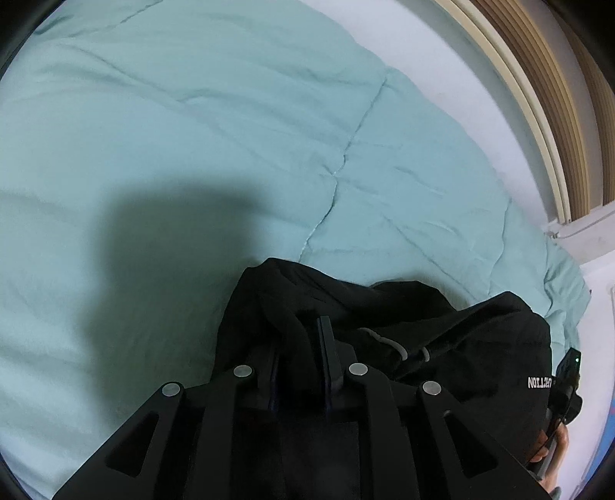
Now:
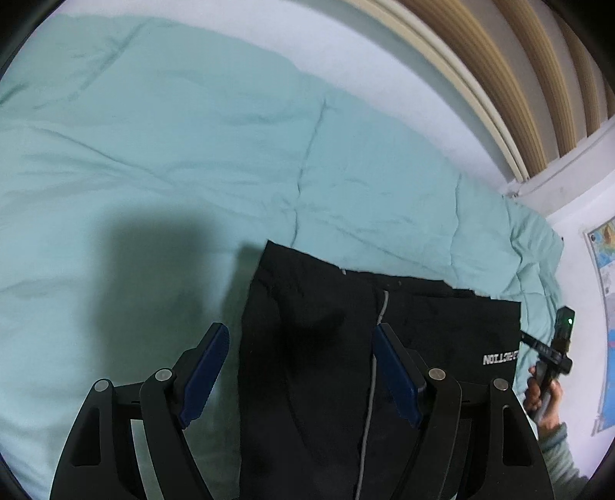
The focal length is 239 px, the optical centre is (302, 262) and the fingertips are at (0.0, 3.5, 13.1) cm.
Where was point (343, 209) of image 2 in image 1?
[391, 197]
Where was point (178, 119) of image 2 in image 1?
[214, 53]
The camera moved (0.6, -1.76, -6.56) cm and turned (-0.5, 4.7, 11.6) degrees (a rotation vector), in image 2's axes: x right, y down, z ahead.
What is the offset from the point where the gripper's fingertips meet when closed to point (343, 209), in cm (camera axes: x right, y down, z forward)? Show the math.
Same point in image 1: (391, 197)
Lens distortion: too large to triangulate
Depth ≈ 29.9 cm
Right of the camera ≈ 5.3 cm
Down from the camera ≈ -6.9 cm
Offset = (right, down, depth) − fingertips = (5.3, -6.9, 29.9) − (0.0, 3.5, 13.1) = (5.3, -10.4, 16.8) cm
Between the fingers? no
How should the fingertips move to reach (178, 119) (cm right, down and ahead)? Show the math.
Same point in image 1: (214, 53)
Lens distortion: too large to triangulate
Depth ≈ 20.4 cm
Right of the camera ≈ -13.8 cm
Down from the camera ≈ -15.9 cm
Offset = (right, down, depth) − fingertips = (-13.8, -15.9, 20.4) − (0.0, 3.5, 13.1) = (-13.8, -19.4, 7.3) cm
Between the fingers? no
